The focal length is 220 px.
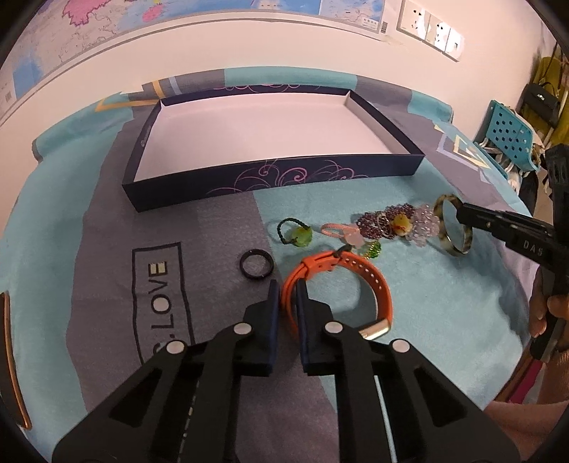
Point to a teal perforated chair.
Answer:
(508, 131)

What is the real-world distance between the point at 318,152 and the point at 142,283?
0.664ft

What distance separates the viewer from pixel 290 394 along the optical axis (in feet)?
0.314

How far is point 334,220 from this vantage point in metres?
0.170

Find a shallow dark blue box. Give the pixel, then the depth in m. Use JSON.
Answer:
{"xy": [277, 177], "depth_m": 0.175}

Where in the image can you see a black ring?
[256, 263]

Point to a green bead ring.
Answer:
(301, 236)

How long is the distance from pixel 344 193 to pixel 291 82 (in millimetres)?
267

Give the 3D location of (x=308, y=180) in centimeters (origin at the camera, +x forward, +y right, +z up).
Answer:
(18.8, 2.0, 4.3)

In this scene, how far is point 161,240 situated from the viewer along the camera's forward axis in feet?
0.468

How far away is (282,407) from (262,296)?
0.070 m

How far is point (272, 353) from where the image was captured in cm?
6.9

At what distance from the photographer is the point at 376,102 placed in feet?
1.281

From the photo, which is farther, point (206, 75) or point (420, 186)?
point (206, 75)

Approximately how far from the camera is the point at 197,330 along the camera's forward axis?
4.39 inches

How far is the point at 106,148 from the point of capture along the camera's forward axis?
8.03 inches

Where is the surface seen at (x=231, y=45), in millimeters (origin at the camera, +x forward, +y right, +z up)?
(257, -89, 304)

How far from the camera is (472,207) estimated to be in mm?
154

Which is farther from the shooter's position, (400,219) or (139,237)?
(400,219)

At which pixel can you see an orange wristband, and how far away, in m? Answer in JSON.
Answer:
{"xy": [373, 285], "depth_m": 0.132}

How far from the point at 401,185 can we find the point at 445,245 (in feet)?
0.274

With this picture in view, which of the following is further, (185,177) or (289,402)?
(185,177)
